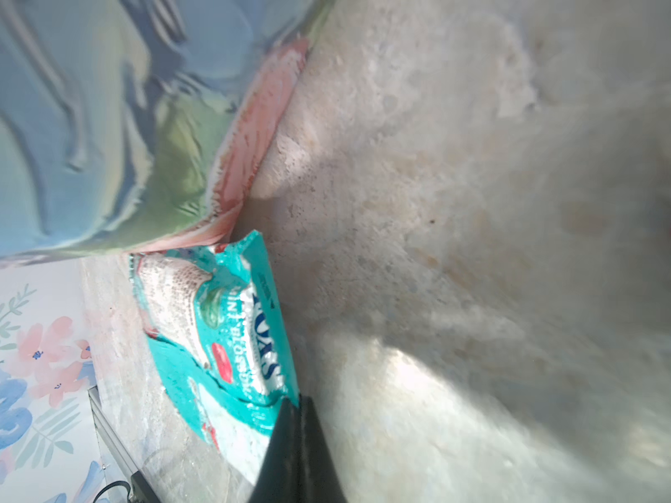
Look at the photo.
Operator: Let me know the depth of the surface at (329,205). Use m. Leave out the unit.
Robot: 0.114
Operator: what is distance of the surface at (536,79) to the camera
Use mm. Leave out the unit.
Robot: 76
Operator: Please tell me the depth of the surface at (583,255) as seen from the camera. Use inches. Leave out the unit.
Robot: 3.1
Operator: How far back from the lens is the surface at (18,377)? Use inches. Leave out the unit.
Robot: 15.0
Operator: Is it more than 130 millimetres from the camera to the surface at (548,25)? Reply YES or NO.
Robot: NO
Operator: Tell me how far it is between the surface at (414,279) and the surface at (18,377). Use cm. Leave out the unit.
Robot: 62.1
